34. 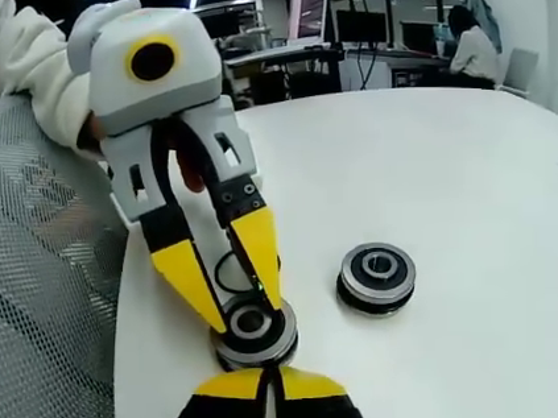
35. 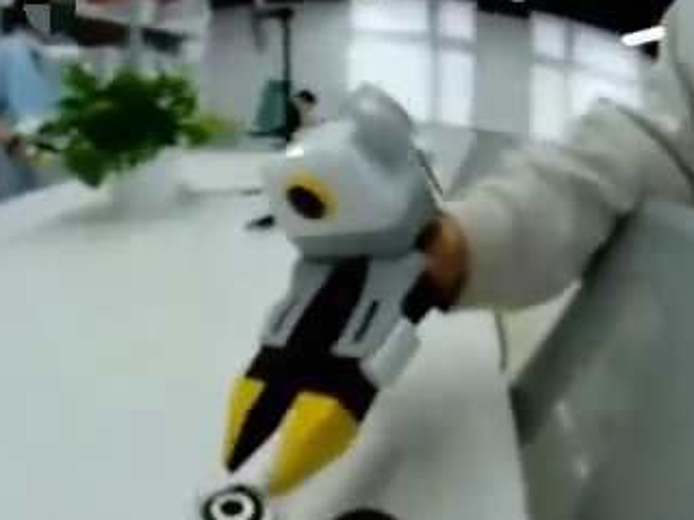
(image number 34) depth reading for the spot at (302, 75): 231.8 centimetres
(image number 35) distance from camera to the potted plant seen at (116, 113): 72.5 centimetres
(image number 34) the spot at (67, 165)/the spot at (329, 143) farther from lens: the spot at (329, 143)
